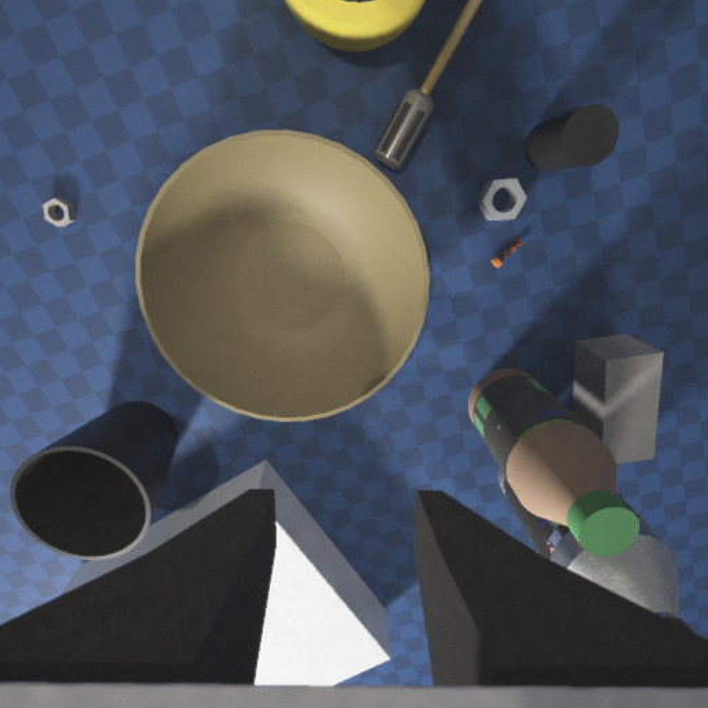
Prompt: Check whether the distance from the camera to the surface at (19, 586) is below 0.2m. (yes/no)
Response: No.

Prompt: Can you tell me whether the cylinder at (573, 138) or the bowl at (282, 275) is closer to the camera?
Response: The cylinder is in front.

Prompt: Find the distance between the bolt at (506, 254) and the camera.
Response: About 0.323m from the camera.

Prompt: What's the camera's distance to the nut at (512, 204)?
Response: Depth: 0.309m.

